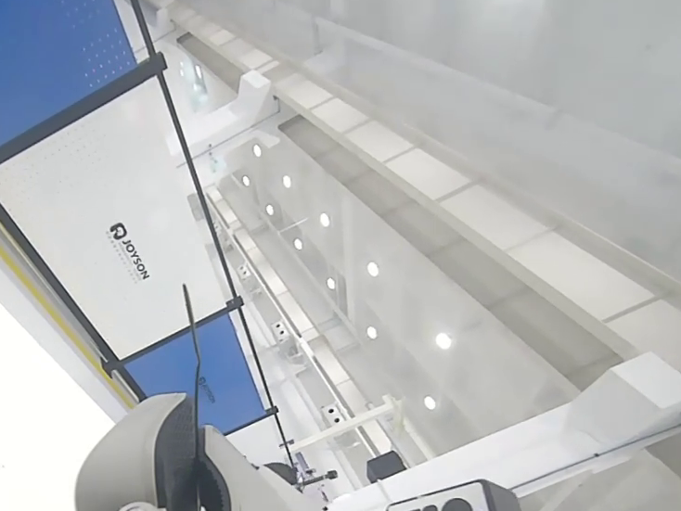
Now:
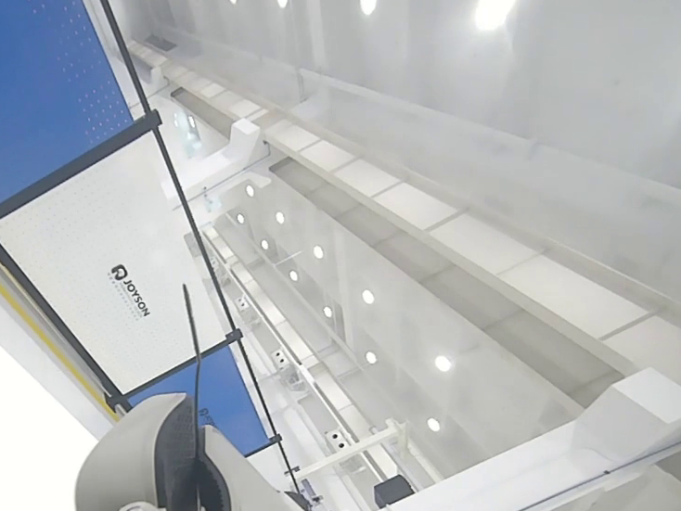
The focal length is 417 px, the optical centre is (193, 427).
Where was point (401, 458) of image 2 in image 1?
[395, 434]
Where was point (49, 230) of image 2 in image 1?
[45, 182]
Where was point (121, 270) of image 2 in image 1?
[120, 229]
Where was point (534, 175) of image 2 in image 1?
[552, 147]
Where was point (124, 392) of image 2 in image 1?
[121, 358]
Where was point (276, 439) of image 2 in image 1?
[273, 411]
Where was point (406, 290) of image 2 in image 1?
[412, 263]
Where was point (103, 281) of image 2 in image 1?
[101, 240]
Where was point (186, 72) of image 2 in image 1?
[194, 16]
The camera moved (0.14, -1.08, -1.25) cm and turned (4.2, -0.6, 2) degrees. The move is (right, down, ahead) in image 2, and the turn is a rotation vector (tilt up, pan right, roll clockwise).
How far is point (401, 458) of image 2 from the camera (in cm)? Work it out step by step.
In image 1: (395, 434)
Lens distortion: small
Without the rotation = (395, 434) rotated by (-4.2, 0.6, -2) degrees = (402, 458)
Parallax in x = 402 − 401 = 1 px, too small to triangulate
Estimated depth ≈ 619.3 cm
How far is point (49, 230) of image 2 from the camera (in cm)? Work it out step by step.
In image 1: (45, 182)
Lens distortion: small
Without the rotation = (45, 182) rotated by (-4.2, 0.6, -2) degrees = (48, 227)
Parallax in y = 227 − 230 = -3 px, too small to triangulate
Estimated depth ≈ 210.1 cm
